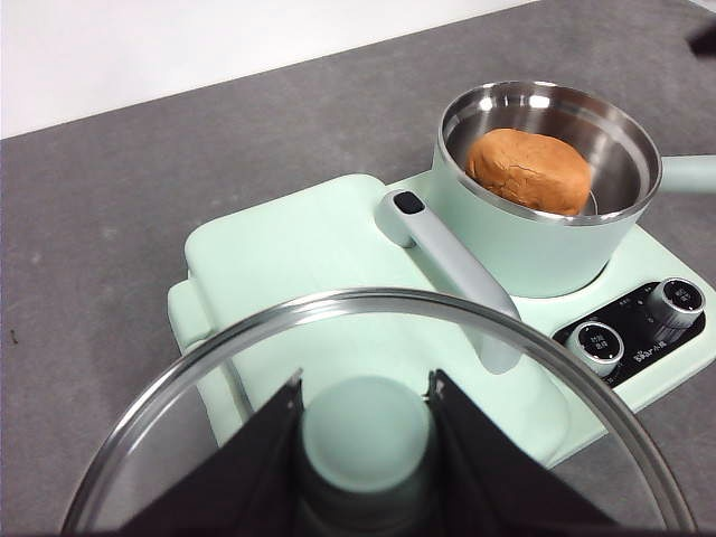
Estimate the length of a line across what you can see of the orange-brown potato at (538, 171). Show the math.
True span ≈ 9.2 cm
Edge pixels: (467, 149), (590, 188)
Apparent span = √((590 − 467)² + (188 − 149)²) = 129 px
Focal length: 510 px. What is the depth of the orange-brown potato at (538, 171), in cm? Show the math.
Distance from the camera = focal length × true span / apparent span = 510 × 9.2 / 129 = 36.4 cm
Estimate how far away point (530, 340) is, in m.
0.17
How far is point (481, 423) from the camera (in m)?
0.09
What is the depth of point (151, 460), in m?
0.30
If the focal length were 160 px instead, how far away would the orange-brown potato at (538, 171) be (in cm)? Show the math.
Distance from the camera = focal length × true span / apparent span = 160 × 9.2 / 129 = 11.4 cm
